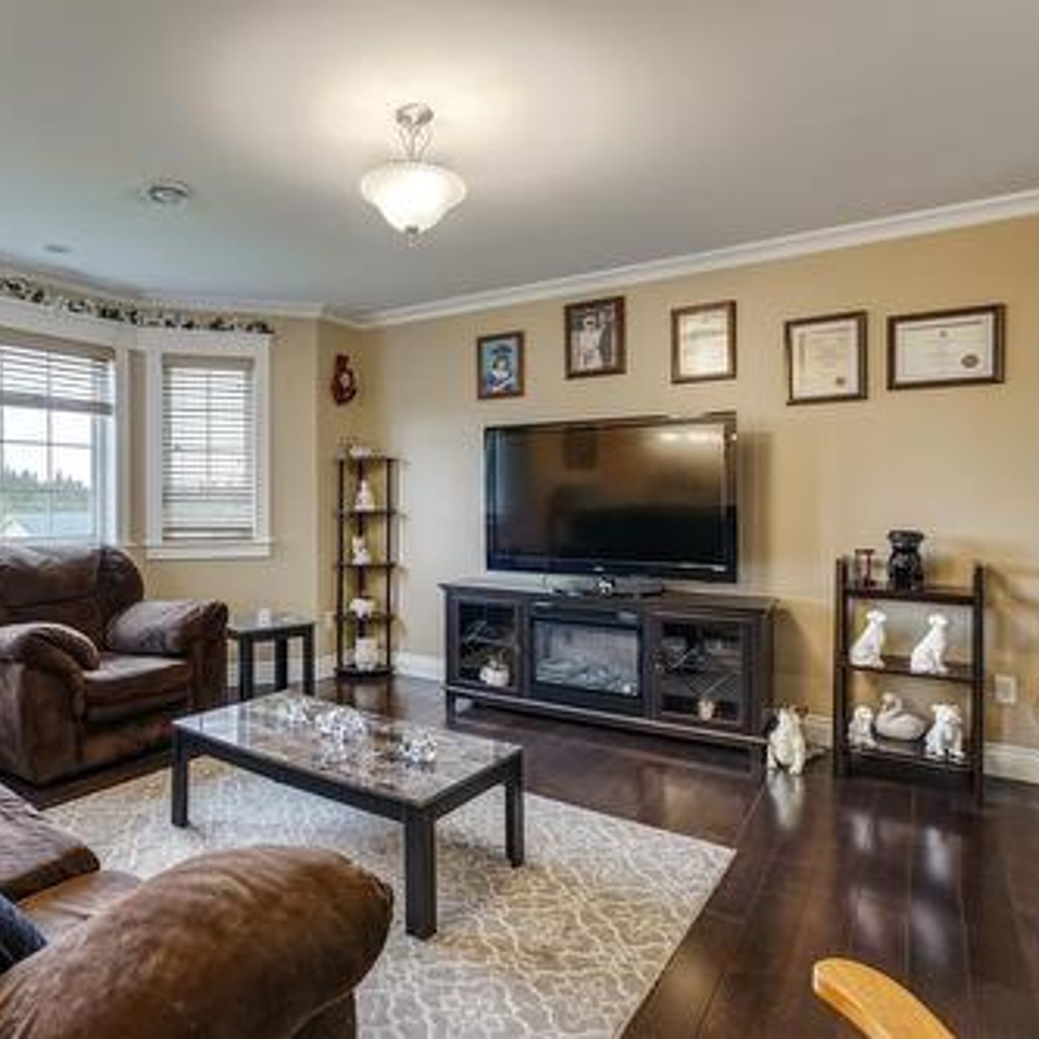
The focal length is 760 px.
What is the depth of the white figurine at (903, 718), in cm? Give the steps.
Edge pixels: (874, 723), (927, 723)
Real size ≈ 23.2 cm
Size in pixels = 927 - 874 = 53 px
Depth = focal length * real size / size in pixels = 760 * 23.2 / 53 = 332.7 cm
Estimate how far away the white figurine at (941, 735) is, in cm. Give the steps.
Edge pixels: (943, 703), (943, 760)
Real size ≈ 23.8 cm
Size in pixels = 760 - 703 = 57 px
Depth = focal length * real size / size in pixels = 760 * 23.8 / 57 = 317.3 cm
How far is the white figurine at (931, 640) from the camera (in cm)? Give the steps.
Edge pixels: (931, 614), (928, 673)
Real size ≈ 24.9 cm
Size in pixels = sqrt((931 - 928)^2 + (673 - 614)^2) = 59 px
Depth = focal length * real size / size in pixels = 760 * 24.9 / 59 = 320.7 cm
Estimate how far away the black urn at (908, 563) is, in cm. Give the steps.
Edge pixels: (906, 529), (905, 590)
Real size ≈ 26.3 cm
Size in pixels = sqrt((906 - 905)^2 + (590 - 529)^2) = 61 px
Depth = focal length * real size / size in pixels = 760 * 26.3 / 61 = 327.7 cm
